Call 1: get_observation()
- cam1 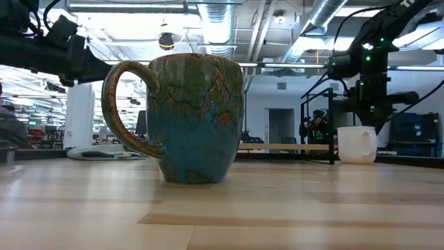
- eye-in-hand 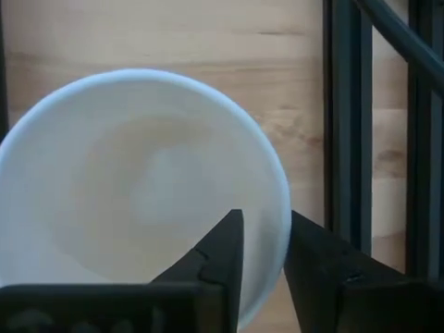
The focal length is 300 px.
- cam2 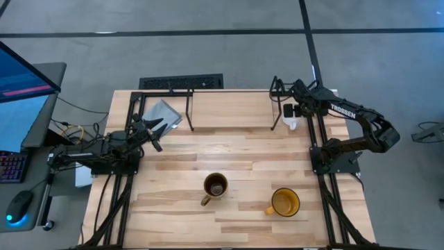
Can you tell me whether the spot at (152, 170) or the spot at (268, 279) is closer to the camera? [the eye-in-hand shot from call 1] The spot at (268, 279) is closer to the camera.
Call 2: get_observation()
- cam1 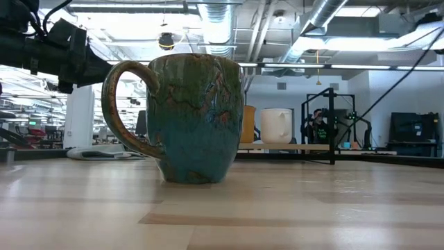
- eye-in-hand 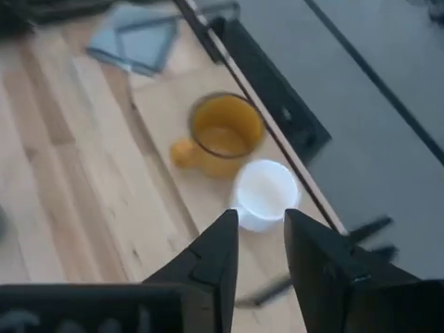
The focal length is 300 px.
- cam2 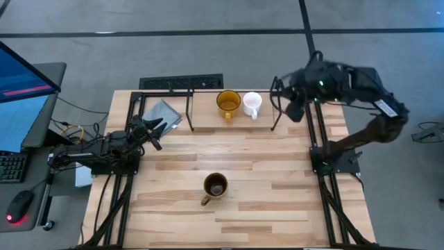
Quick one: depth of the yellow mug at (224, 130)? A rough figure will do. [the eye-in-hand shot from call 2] Its depth is about 517 millimetres.
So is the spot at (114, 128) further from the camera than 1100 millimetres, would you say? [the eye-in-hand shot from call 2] No
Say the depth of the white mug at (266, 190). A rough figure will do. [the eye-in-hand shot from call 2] Maybe 416 millimetres.
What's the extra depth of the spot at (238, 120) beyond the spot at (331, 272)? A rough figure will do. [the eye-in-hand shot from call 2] 420 millimetres farther.
